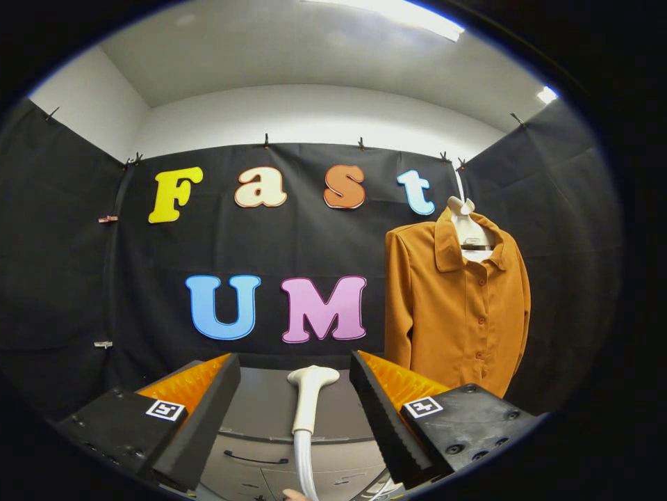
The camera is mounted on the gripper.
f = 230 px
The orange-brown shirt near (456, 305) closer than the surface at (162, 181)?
Yes.
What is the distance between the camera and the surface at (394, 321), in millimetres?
About 417 mm.
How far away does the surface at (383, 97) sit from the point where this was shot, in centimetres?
About 134.8 cm.
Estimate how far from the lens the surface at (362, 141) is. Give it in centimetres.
About 115.7 cm.
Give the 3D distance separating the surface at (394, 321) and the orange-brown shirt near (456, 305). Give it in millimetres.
About 145 mm.
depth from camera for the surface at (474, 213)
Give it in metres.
About 0.520 m.
